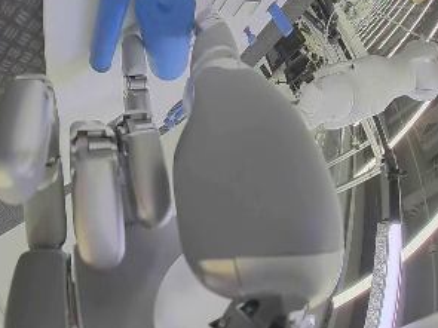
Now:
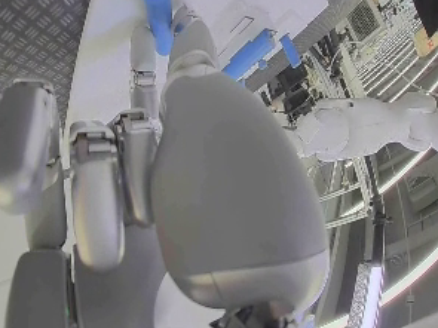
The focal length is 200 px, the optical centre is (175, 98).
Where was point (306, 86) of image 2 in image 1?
[305, 52]
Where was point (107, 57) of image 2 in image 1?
[84, 62]
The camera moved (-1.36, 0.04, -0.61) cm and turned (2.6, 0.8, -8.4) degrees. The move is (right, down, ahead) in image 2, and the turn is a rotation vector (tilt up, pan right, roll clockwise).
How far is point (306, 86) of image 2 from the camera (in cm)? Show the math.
Same point in image 1: (305, 52)
Lens distortion: too large to triangulate
Depth ≈ 166.4 cm
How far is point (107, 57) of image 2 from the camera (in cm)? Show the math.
Same point in image 1: (84, 62)
Lens distortion: too large to triangulate
Depth ≈ 13.4 cm
